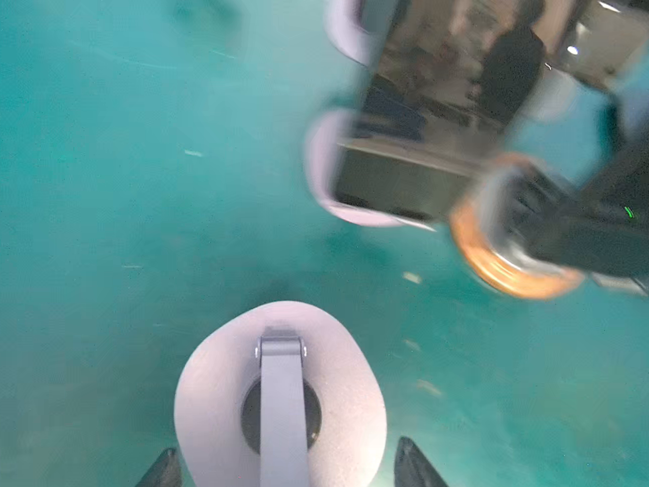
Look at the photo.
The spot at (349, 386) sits 13.2 centimetres from the camera.
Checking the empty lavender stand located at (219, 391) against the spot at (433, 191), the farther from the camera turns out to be the spot at (433, 191).
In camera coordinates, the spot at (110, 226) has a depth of 18.4 centimetres.
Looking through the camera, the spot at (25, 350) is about 15.5 centimetres away.
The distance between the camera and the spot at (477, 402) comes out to 20.0 centimetres.
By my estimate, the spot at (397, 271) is 21.5 centimetres from the camera.
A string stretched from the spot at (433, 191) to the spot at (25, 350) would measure 22.1 centimetres.
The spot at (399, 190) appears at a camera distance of 16.7 centimetres.
